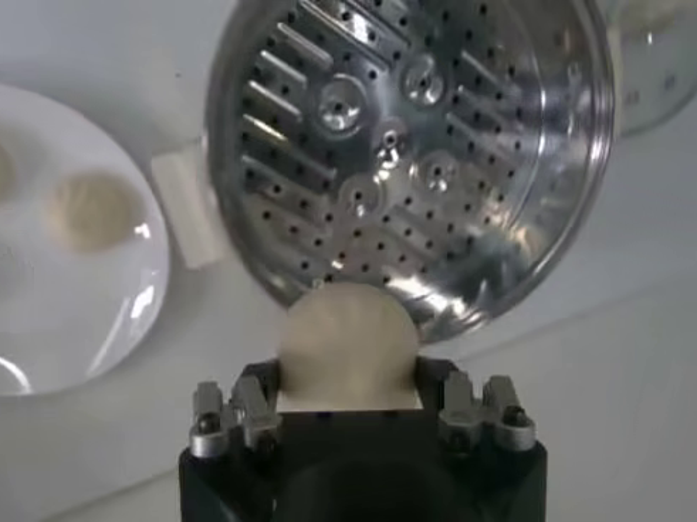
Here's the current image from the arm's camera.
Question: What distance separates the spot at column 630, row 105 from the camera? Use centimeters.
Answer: I'd say 59 cm.

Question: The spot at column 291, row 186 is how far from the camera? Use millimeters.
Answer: That's 381 mm.

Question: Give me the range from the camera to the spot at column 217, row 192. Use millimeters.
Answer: About 297 mm from the camera.

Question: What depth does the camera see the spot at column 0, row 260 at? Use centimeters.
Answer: That's 47 cm.

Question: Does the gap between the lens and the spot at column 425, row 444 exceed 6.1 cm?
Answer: Yes

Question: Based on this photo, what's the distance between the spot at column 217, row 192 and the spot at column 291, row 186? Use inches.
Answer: Somewhere around 4 in.

